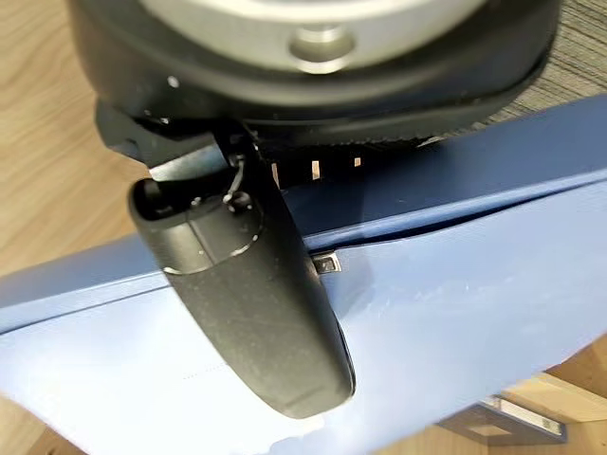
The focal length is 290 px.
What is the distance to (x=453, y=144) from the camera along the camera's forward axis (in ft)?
0.312

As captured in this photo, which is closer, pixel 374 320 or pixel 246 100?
pixel 246 100

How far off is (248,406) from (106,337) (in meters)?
0.078

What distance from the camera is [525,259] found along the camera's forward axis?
111 mm

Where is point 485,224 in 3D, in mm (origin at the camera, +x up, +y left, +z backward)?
(4, -59, -94)

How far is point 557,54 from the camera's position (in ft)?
1.751

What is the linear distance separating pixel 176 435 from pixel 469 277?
16.7 centimetres

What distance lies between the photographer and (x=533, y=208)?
3.63 inches

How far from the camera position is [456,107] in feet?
0.171

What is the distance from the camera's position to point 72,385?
0.124 metres

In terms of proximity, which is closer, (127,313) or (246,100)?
(246,100)

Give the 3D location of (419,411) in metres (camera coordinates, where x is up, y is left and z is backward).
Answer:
(-0.117, -0.077, -0.192)

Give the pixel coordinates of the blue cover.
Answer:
(456,314)

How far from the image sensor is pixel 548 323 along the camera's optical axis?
0.152 m

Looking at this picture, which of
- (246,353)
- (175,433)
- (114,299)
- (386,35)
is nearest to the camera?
(386,35)

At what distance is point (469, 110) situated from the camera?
53mm

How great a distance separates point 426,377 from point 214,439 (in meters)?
0.125

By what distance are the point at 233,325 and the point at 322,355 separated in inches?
0.98
